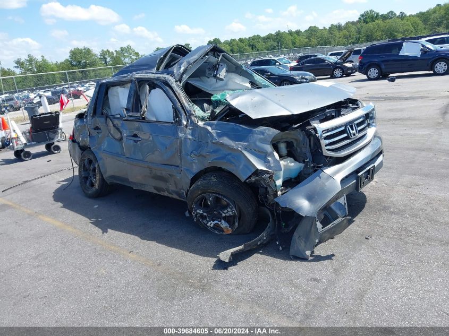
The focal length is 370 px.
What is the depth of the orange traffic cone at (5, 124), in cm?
1015.6
